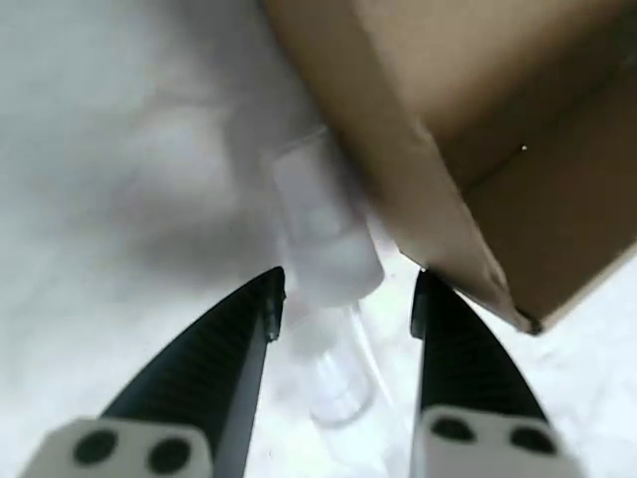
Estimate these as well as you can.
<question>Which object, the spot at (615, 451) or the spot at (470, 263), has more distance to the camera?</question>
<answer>spot at (615, 451)</answer>
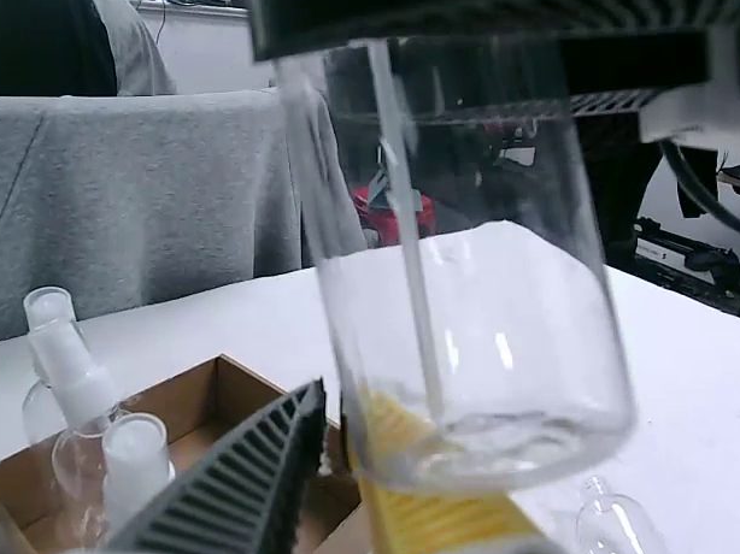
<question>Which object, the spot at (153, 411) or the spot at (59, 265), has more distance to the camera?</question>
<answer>spot at (59, 265)</answer>
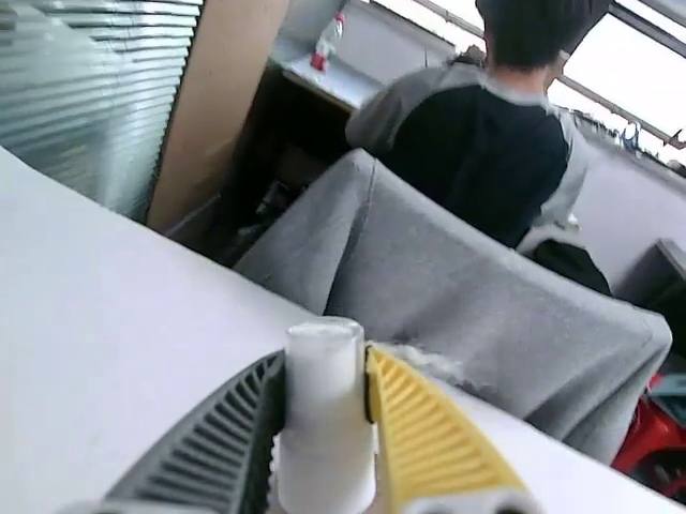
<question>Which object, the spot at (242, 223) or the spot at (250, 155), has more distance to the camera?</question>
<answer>spot at (242, 223)</answer>
